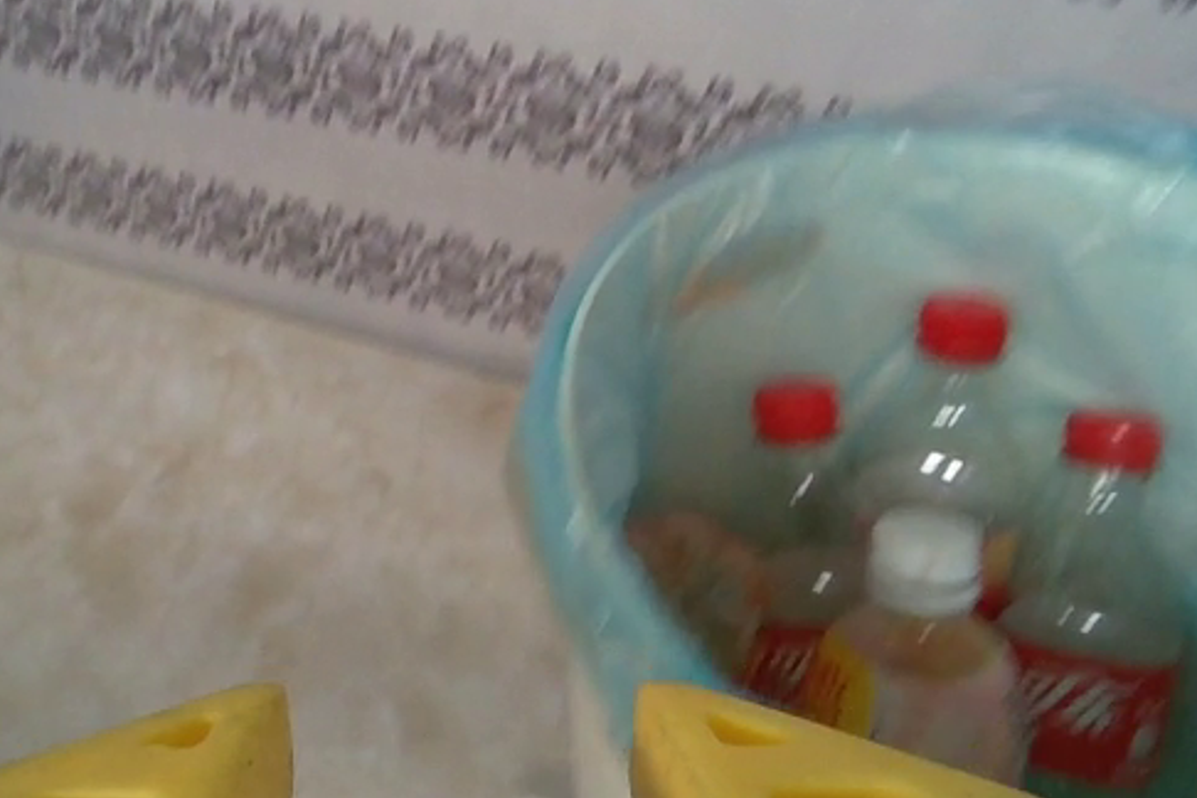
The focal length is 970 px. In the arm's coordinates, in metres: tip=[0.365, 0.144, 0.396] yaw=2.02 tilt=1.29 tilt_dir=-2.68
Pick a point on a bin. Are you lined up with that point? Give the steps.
Bin: pixel (567, 405)
Going straight down, the gripper lands: below the image
Gap right in the image: about 0.025 m
Gap up in the image: about 0.129 m
Image right, in the arm's axes = (cos(yaw), sin(yaw)) = (cos(2.02), sin(2.02)) = (-0.434, 0.901)
Image up, in the arm's axes = (-sin(yaw), cos(yaw)) = (-0.901, -0.434)
Move = gap right * image right + gap up * image up = 0.025 * (-0.434, 0.901) + 0.129 * (-0.901, -0.434) = (-0.127, -0.033) m
Goal = tip + move = (0.365, 0.144) + (-0.127, -0.033) = (0.238, 0.111) m
Distance to move = sqrt((-0.127)^2 + (-0.033)^2) = 0.131 m
Lined up (within 0.02 m)? 0.131 >= 0.02, so no
